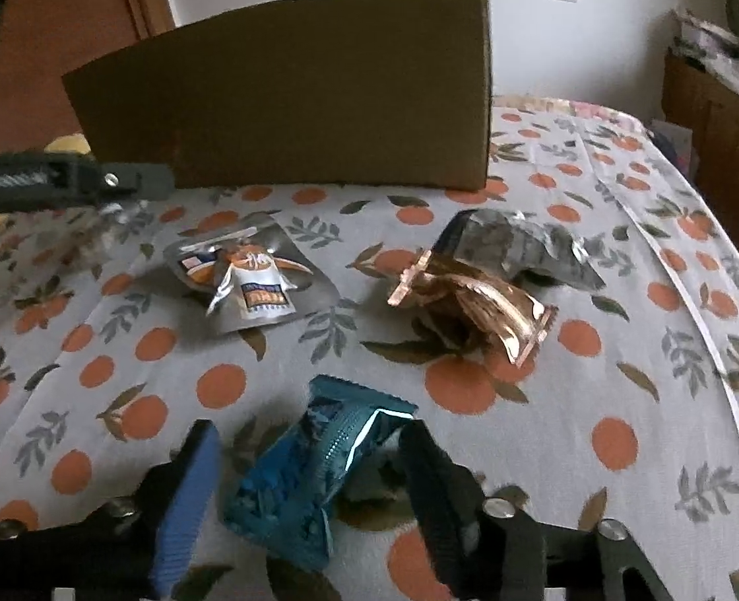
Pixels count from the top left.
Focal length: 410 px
Distance between the tablecloth at (648,415) and the blue packet at (311,481) please
Answer in m. A rough figure will do. 0.13 meters
Depth estimate for the blue packet at (311,481), please. Answer in m. A rough figure will do. 0.10 meters
Depth reading at the spot at pixel (117,300) in m? A rough figure will do. 0.19 meters
